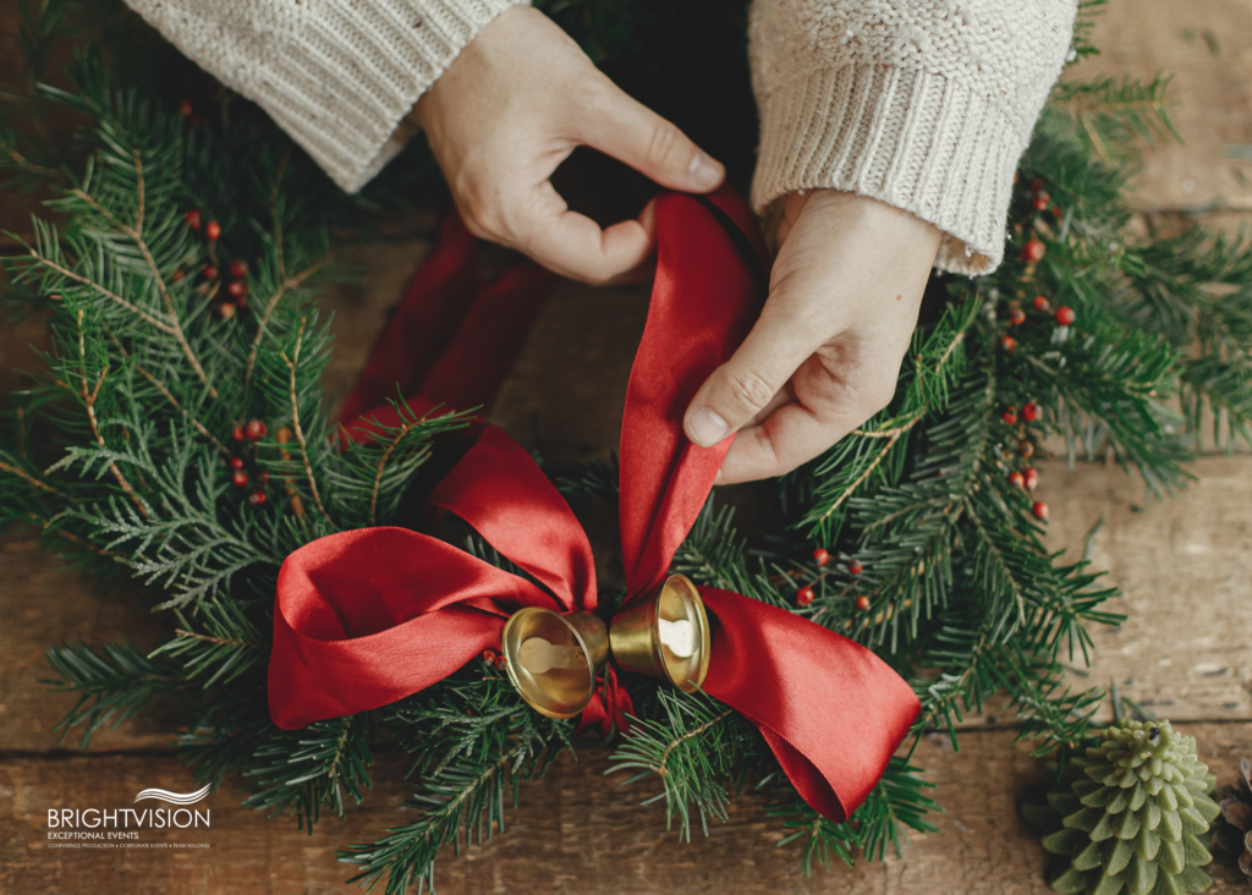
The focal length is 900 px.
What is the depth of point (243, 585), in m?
0.399
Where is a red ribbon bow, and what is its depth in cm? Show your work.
Location: (465, 599)
Opposite edges: (279, 599), (880, 660)
Size in pixels = √((880 − 279)² + (660 − 599)²) = 604 px
Real size ≈ 24.3 cm
Depth = focal length × real size ÷ size in pixels = 900 × 24.3 ÷ 604 = 36.2 cm
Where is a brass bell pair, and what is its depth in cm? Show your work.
Location: (588, 647)
Opposite edges: (509, 668), (707, 625)
Size in pixels = √((707 − 509)² + (668 − 625)²) = 203 px
Real size ≈ 7.7 cm
Depth = focal length × real size ÷ size in pixels = 900 × 7.7 ÷ 203 = 34.1 cm
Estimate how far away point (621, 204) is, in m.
0.472
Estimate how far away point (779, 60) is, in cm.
39.0
